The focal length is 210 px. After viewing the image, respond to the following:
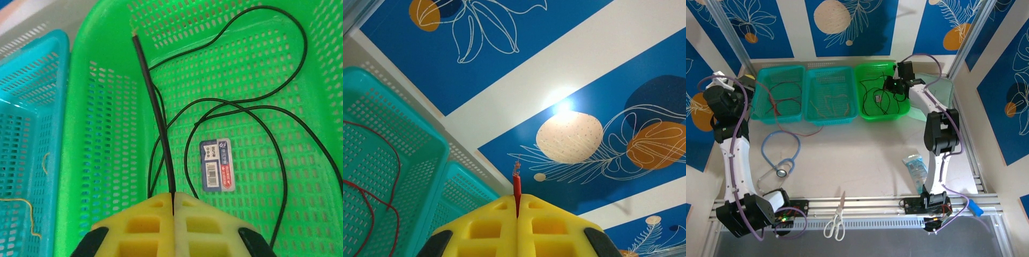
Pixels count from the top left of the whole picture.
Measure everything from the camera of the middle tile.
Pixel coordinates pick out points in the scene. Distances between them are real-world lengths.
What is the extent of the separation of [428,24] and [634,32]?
16.29 inches

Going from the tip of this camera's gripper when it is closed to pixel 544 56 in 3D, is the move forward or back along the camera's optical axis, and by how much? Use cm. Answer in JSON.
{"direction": "forward", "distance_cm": 35.4}

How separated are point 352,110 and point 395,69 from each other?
0.127 metres

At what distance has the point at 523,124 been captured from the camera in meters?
0.539

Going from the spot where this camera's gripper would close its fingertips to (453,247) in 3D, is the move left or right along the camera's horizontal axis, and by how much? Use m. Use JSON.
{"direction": "left", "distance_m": 0.018}

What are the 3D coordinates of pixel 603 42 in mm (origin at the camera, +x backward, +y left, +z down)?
(-428, -182, -175)

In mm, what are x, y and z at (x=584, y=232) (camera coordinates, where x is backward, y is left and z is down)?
(-62, -21, 31)

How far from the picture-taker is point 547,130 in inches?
21.47

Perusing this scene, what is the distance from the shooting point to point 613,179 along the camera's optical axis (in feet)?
2.062

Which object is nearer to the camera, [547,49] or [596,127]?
[547,49]

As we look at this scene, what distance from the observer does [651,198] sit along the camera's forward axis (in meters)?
0.663

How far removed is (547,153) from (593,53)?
0.918ft

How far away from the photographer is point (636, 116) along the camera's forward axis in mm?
515

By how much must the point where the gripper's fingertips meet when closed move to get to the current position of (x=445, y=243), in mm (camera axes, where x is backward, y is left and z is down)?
(36, 21, -3)

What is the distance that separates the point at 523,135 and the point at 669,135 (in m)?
0.379

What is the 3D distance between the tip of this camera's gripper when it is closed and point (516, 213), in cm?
1.9

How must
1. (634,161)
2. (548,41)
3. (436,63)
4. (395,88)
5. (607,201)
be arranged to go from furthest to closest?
1. (607,201)
2. (634,161)
3. (395,88)
4. (436,63)
5. (548,41)

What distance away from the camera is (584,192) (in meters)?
0.661

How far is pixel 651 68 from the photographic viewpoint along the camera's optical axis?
45.2 centimetres

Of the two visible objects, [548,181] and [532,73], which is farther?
[548,181]

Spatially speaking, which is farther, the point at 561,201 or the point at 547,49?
the point at 561,201

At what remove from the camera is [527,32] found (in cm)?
42.3

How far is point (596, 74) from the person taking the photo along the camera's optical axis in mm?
463

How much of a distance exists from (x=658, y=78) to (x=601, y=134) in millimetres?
179

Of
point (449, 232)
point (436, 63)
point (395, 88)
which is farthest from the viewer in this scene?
point (395, 88)

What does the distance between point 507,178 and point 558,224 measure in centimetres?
58.5

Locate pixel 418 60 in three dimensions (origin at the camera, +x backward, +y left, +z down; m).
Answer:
(-0.461, 0.211, -0.150)
